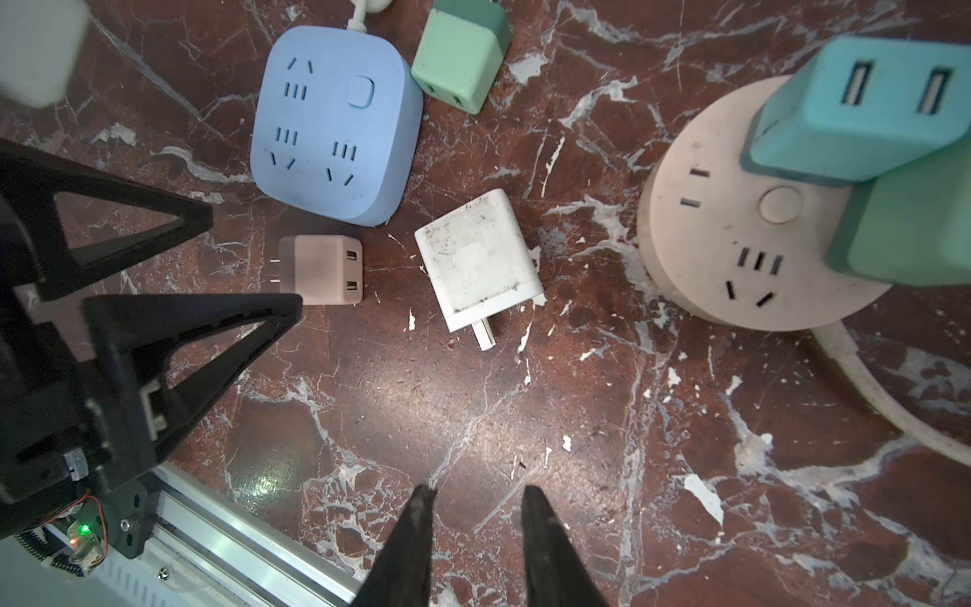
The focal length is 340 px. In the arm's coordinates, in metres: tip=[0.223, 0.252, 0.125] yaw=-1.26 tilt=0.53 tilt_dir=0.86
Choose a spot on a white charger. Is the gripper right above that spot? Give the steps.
White charger: at (473, 249)
Going straight down, the gripper lands at: (525, 390)
Error right in the image ≈ -0.023 m
Error up in the image ≈ 0.076 m
Image right, in the arm's axes = (cos(yaw), sin(yaw)) = (cos(-1.26), sin(-1.26)) = (0.306, -0.952)
Image up, in the arm's axes = (-sin(yaw), cos(yaw)) = (0.952, 0.306)
Move = error right × image right + error up × image up = -0.023 × (0.306, -0.952) + 0.076 × (0.952, 0.306) = (0.065, 0.045) m
Target = tip + move = (0.223, 0.252) + (0.065, 0.045) = (0.288, 0.297) m
Distance to move = √(0.065² + 0.045²) = 0.079 m
Lined up (within 0.02 m)? 0.079 ≥ 0.02, so no
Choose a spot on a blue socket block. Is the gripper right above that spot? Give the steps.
Blue socket block: at (875, 104)
Going straight down, the gripper lands at: (525, 390)
Error right in the image ≈ 0.113 m
Error up in the image ≈ 0.106 m
Image right, in the arm's axes = (cos(yaw), sin(yaw)) = (cos(-1.26), sin(-1.26)) = (0.306, -0.952)
Image up, in the arm's axes = (-sin(yaw), cos(yaw)) = (0.952, 0.306)
Move = error right × image right + error up × image up = 0.113 × (0.306, -0.952) + 0.106 × (0.952, 0.306) = (0.135, -0.075) m
Target = tip + move = (0.223, 0.252) + (0.135, -0.075) = (0.358, 0.177) m
Distance to move = √(0.135² + (-0.075)²) = 0.154 m
Lined up (within 0.02 m)? 0.154 ≥ 0.02, so no
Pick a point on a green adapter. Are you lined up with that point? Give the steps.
Green adapter: at (463, 45)
Going straight down, the gripper lands at: (525, 390)
Error right in the image ≈ -0.029 m
Error up in the image ≈ 0.177 m
Image right, in the arm's axes = (cos(yaw), sin(yaw)) = (cos(-1.26), sin(-1.26)) = (0.306, -0.952)
Image up, in the arm's axes = (-sin(yaw), cos(yaw)) = (0.952, 0.306)
Move = error right × image right + error up × image up = -0.029 × (0.306, -0.952) + 0.177 × (0.952, 0.306) = (0.160, 0.082) m
Target = tip + move = (0.223, 0.252) + (0.160, 0.082) = (0.383, 0.334) m
Distance to move = √(0.160² + 0.082²) = 0.180 m
Lined up (within 0.02 m)? 0.180 ≥ 0.02, so no
